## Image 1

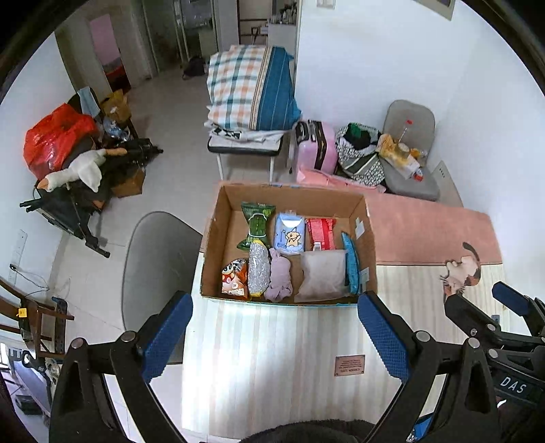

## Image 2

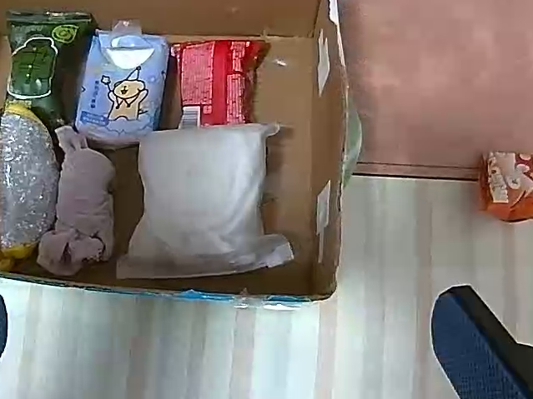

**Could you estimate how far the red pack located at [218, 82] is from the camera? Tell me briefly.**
Depth: 16.2 in.

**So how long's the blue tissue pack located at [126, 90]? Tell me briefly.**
It measures roughly 4.1 in.

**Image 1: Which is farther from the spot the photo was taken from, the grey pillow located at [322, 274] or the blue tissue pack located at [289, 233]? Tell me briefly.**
Looks like the blue tissue pack.

